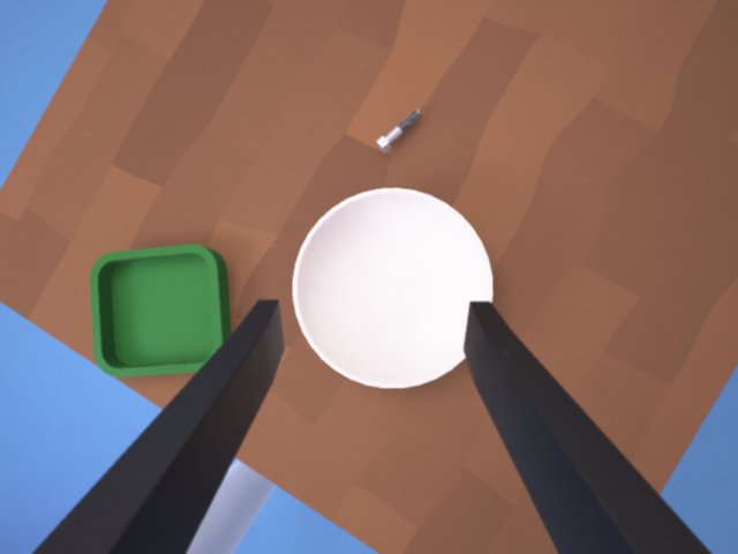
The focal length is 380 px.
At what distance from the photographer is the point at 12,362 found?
3.558 ft

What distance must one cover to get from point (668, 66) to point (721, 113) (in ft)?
0.192

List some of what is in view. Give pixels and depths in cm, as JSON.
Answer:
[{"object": "tray", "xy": [158, 309], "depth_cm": 34.9}, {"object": "bolt", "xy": [397, 132], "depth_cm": 32.9}, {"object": "bowl", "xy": [390, 286], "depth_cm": 33.0}]

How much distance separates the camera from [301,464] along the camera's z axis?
335mm

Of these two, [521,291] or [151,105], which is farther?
[151,105]

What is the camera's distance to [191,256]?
13.71 inches

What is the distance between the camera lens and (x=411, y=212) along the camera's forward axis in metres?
0.315

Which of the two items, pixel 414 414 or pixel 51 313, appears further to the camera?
pixel 51 313

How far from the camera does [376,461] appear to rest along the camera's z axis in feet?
1.082

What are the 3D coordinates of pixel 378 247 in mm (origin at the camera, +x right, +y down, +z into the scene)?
(9, -26, 332)

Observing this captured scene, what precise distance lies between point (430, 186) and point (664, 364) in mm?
244

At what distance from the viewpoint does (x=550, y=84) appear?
32.9cm

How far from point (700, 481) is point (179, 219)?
1257mm

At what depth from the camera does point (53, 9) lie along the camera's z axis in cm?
111.4

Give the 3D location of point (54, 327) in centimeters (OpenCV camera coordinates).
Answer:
(-30.0, 4.8, 36.1)

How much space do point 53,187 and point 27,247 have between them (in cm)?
6.4

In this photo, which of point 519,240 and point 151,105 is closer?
point 519,240

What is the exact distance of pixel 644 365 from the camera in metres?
0.314
